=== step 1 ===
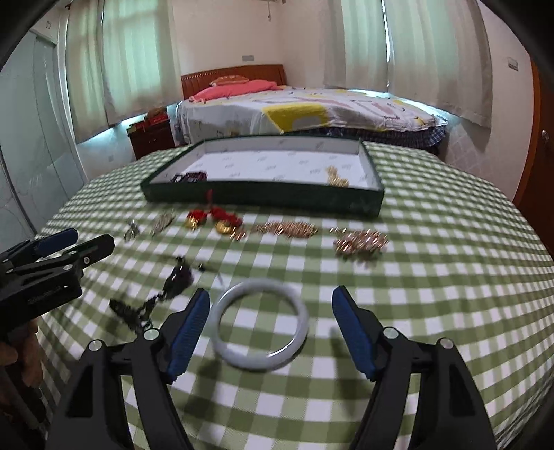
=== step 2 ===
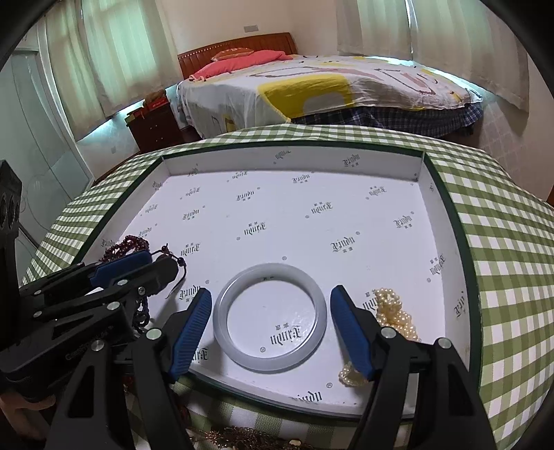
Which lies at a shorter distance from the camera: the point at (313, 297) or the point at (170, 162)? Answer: point at (313, 297)
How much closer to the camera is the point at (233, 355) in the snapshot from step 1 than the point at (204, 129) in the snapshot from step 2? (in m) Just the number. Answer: 0.873
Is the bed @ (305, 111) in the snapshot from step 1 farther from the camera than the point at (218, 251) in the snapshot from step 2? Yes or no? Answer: yes
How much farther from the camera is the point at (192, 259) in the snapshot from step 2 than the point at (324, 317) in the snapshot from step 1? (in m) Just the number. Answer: 0.030
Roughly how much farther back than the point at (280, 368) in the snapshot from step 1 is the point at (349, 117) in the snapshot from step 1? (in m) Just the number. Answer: 0.529
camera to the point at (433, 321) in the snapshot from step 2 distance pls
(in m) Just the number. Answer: 0.096
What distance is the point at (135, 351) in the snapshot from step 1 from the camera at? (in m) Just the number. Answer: 0.060
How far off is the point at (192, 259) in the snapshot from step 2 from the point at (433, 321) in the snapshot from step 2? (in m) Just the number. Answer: 0.186
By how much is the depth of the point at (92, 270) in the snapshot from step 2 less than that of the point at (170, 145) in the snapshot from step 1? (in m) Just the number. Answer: 1.783
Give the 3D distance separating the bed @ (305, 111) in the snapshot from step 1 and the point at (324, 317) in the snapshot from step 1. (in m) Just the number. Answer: 0.620
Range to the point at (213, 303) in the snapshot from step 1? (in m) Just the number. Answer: 0.154
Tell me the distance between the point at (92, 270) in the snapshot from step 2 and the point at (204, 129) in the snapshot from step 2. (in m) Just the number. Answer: 1.076
